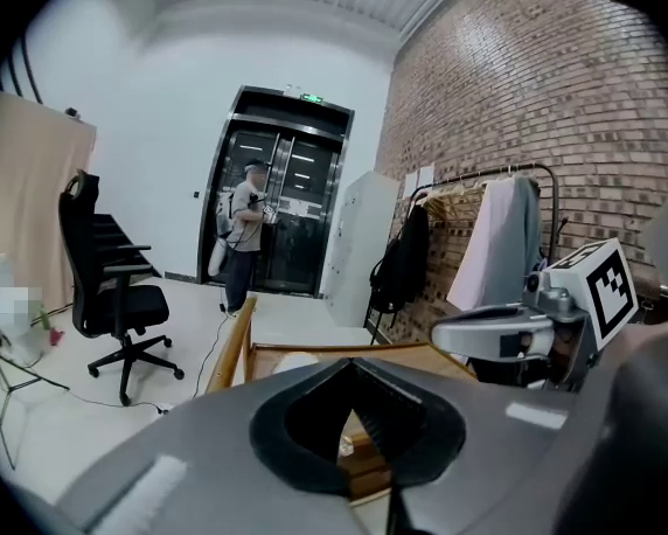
Q1. What depth would a depth sensor at the camera report for point (478, 294)? Tell me briefly.
A1. Approximately 0.48 metres.

Q2. What depth would a depth sensor at the camera report for the person at (246, 233)? Tell me briefly.
A2. Approximately 1.63 metres.

Q3. What depth would a depth sensor at the camera report for point (279, 259)? Tell me briefly.
A3. Approximately 2.82 metres.

Q4. What depth would a depth sensor at the camera report for point (492, 148)? Tell me briefly.
A4. Approximately 0.80 metres.

Q5. What depth would a depth sensor at the camera report for point (202, 290)? Tell me briefly.
A5. Approximately 2.26 metres.

Q6. What depth would a depth sensor at the camera report for point (403, 199)? Tell me briefly.
A6. Approximately 1.82 metres.

